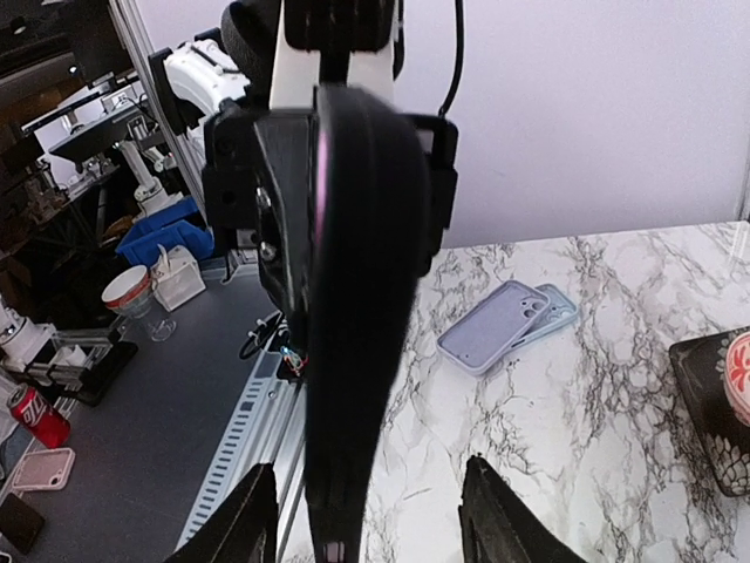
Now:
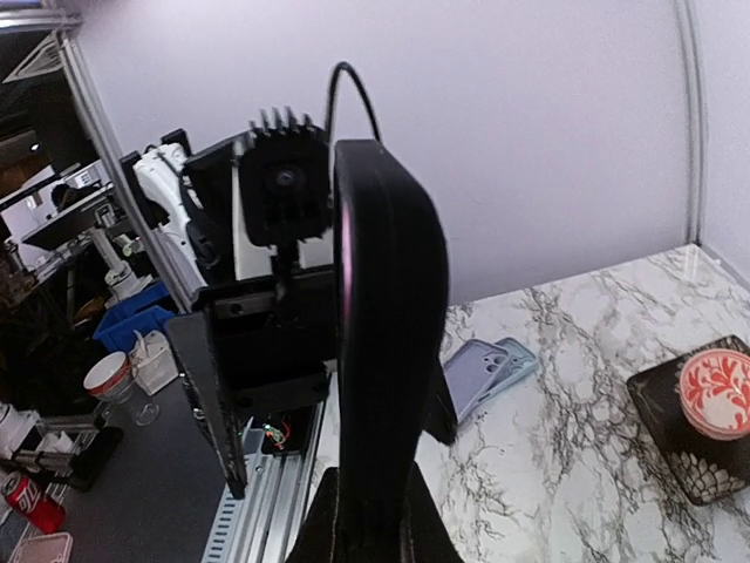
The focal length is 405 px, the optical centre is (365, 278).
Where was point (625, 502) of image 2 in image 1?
[652, 479]
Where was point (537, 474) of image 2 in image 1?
[565, 434]
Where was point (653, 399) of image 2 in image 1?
[693, 372]
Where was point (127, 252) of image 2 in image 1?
[158, 168]
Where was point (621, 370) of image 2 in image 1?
[663, 336]
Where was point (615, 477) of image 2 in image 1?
[646, 450]
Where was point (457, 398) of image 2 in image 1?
[490, 340]
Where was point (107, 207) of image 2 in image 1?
[139, 118]
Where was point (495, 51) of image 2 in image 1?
out of view
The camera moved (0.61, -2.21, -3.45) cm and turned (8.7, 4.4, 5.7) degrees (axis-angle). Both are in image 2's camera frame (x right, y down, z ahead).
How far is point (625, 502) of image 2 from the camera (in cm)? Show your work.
Same point in image 1: (652, 479)
Lens distortion: too large to triangulate
Estimated depth ≈ 30.5 cm
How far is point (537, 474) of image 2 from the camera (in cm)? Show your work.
Same point in image 1: (565, 434)
Lens distortion: too large to triangulate
Estimated depth ≈ 37.5 cm
